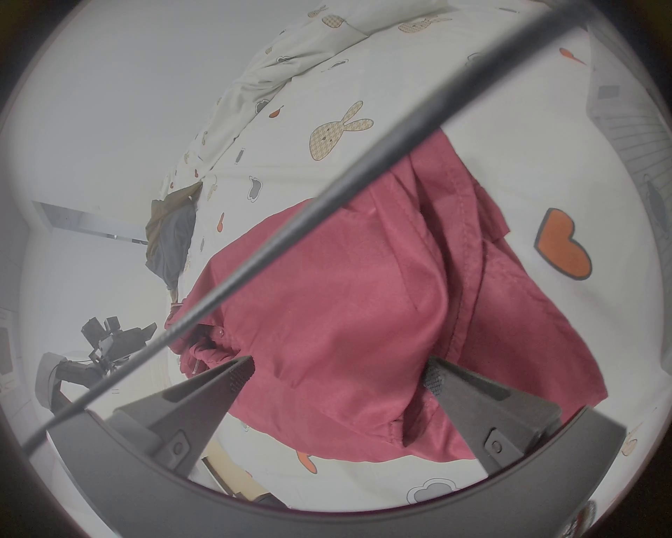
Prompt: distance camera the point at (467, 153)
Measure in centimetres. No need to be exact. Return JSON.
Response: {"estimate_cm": 9}

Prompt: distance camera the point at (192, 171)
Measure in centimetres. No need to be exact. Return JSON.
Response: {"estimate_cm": 69}

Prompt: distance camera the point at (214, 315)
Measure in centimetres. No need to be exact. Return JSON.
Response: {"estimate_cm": 22}

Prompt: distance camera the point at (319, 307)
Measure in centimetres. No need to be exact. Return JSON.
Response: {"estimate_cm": 12}

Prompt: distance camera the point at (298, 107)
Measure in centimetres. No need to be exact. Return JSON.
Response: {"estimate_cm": 23}

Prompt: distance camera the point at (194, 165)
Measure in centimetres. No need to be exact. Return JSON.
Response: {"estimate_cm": 67}

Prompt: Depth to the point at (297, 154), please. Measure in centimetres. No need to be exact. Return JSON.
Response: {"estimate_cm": 21}

